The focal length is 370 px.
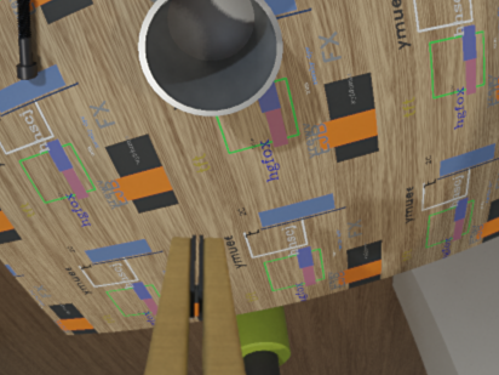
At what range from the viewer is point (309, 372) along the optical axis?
248.6cm

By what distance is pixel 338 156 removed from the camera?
340mm

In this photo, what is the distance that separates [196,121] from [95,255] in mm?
205

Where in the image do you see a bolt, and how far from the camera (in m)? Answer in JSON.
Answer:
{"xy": [24, 42], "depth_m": 0.235}

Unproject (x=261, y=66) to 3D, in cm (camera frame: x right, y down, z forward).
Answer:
(0.8, -7.0, 20.5)

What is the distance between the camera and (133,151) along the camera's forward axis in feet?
1.040

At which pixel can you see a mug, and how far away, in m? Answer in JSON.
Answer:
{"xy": [204, 39], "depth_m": 0.263}

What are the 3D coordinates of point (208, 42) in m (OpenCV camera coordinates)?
(-0.029, -0.111, 0.265)

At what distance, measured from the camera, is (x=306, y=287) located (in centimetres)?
44.5

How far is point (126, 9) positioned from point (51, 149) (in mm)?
152

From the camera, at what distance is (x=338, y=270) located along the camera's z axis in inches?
16.98

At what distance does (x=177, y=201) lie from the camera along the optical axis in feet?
1.159

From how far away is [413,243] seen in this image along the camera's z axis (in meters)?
0.420

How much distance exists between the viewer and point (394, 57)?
288 mm
